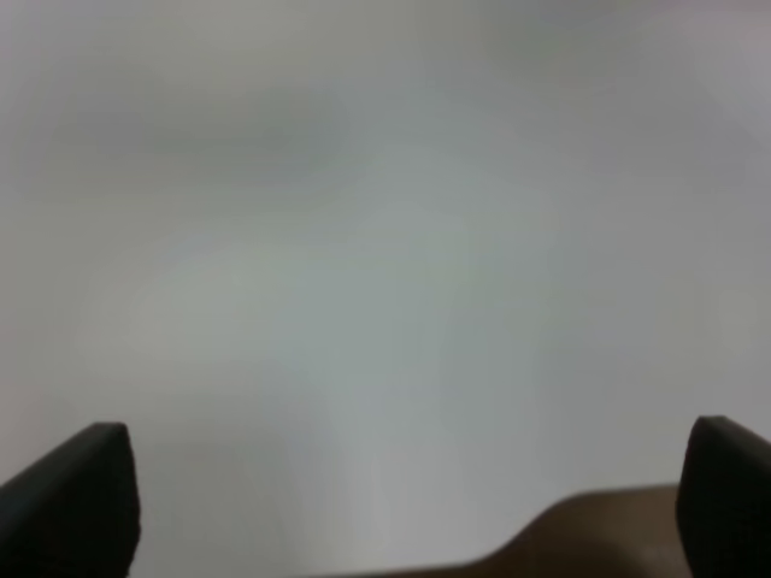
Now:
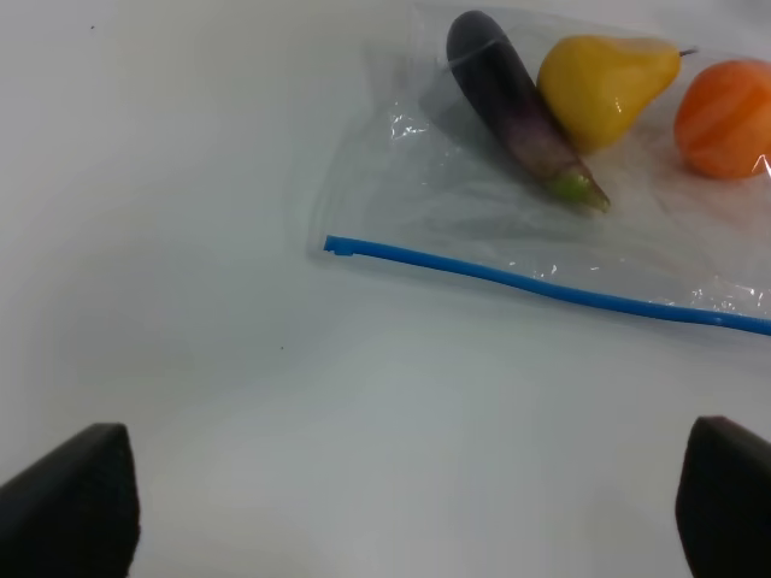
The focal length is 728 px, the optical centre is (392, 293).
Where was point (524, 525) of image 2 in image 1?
[530, 387]
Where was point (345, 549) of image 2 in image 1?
[336, 409]
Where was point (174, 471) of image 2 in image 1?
[146, 320]
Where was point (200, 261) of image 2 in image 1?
[162, 67]
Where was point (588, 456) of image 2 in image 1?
[605, 313]
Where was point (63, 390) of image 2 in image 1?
[12, 223]
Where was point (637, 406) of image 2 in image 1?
[665, 257]
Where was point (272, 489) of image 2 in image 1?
[257, 343]
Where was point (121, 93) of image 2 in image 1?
out of view
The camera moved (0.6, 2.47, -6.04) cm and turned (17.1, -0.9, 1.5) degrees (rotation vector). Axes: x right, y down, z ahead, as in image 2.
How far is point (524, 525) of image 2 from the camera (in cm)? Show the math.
Match in image 1: (530, 387)
Lens distortion: small
With the camera's turn undone = (530, 387) rotated by (-17.1, 0.9, -1.5) degrees = (560, 620)
Disparity in y = 620 − 525 = 95 px
Pixels from centre = 620 − 293 = 327 px
Depth = (focal length × move down − pixels from centre × move ahead) / disparity = (728 × 2.47 − 327 × (-6.04)) / 95 = (1798.16 − (-1975.08)) / 95 = 3773.24 / 95 = 39.7 cm
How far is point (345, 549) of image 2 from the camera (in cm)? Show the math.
Match in image 1: (336, 409)
Lens distortion: small
With the camera's turn undone = (336, 409) rotated by (-17.1, 0.9, -1.5) degrees = (349, 652)
Disparity in y = 652 − 549 = 103 px
Pixels from centre = 652 − 293 = 359 px
Depth = (focal length × move down − pixels from centre × move ahead) / disparity = (728 × 2.47 − 359 × (-6.04)) / 103 = (1798.16 − (-2168.36)) / 103 = 3966.52 / 103 = 38.5 cm
